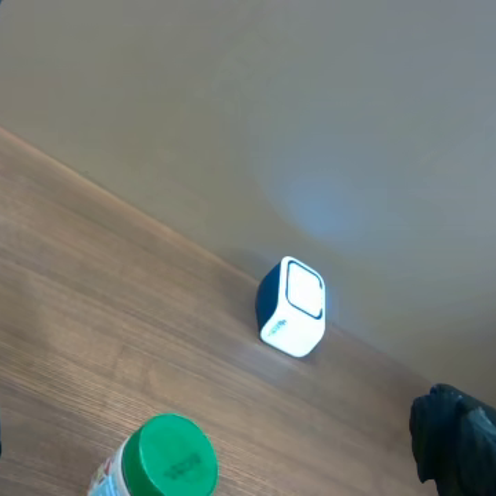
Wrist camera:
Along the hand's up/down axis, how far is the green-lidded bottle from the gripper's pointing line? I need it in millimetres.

down by 112 millimeters

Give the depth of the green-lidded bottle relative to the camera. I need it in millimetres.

~211 millimeters

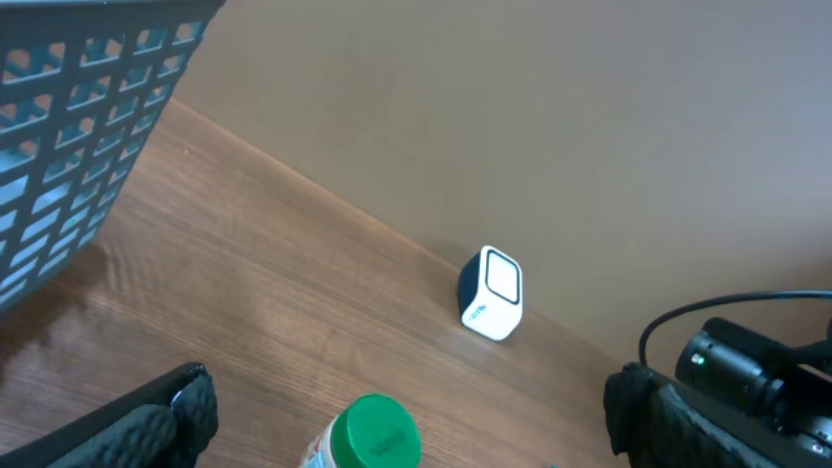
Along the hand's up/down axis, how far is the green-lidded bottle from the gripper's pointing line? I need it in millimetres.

down by 115 millimeters

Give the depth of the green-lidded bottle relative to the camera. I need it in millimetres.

~214 millimeters

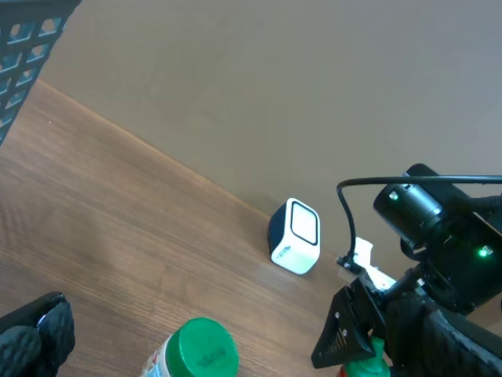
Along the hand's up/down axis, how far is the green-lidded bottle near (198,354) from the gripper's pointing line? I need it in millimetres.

down by 116 millimeters

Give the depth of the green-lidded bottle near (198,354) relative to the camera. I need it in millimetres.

~214 millimeters

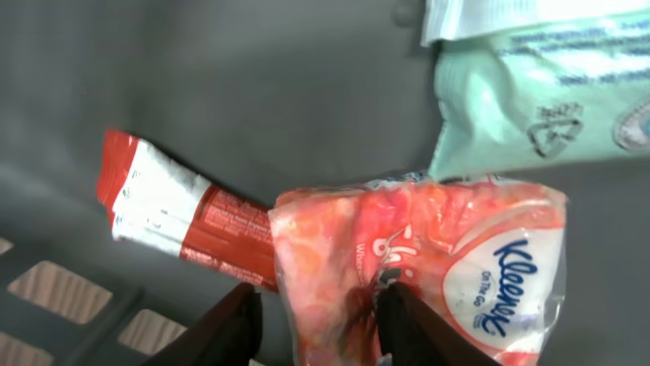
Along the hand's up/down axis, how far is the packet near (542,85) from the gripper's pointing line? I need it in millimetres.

up by 62 millimeters

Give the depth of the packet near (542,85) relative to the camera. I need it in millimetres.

~62 millimeters

